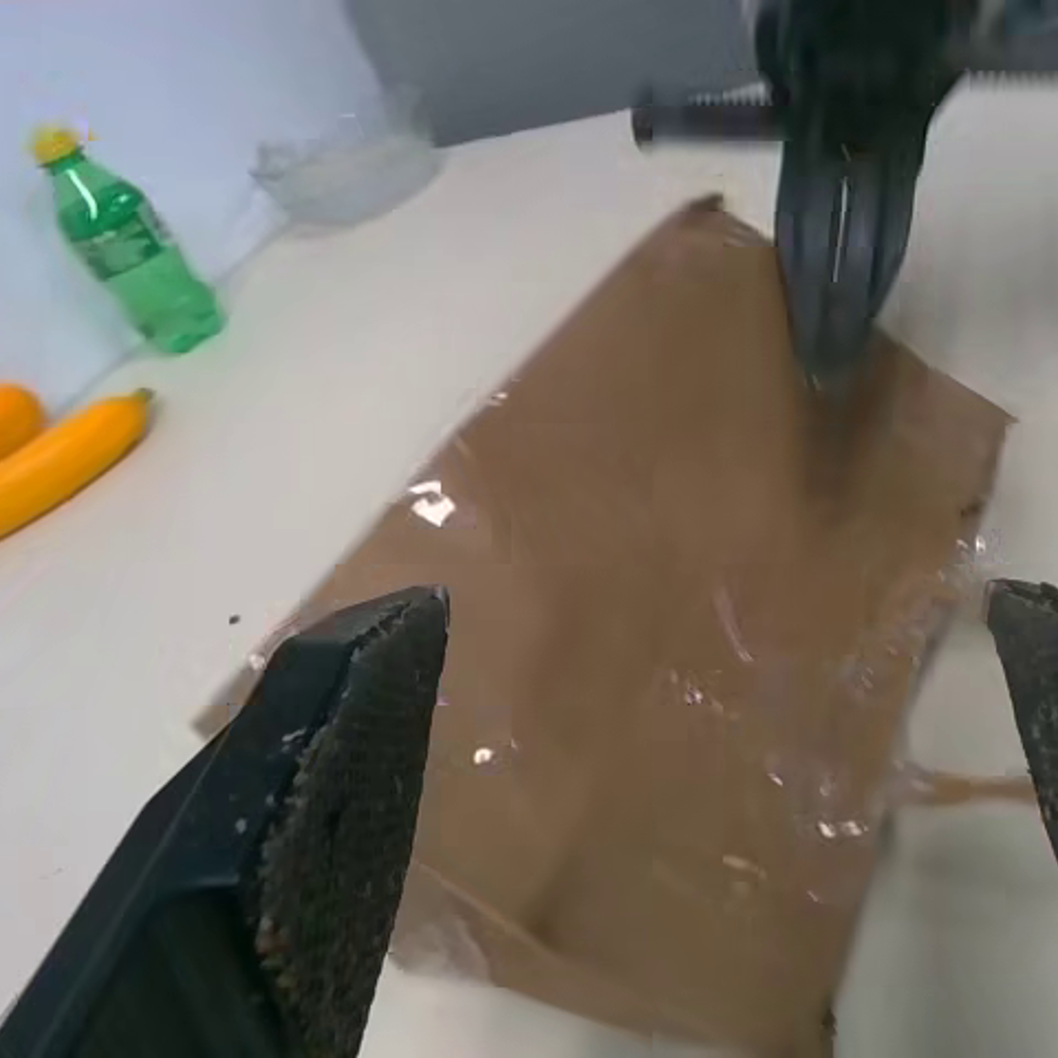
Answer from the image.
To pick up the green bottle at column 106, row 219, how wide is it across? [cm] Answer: Around 5.9cm
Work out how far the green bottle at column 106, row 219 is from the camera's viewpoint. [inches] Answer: Around 23.1in
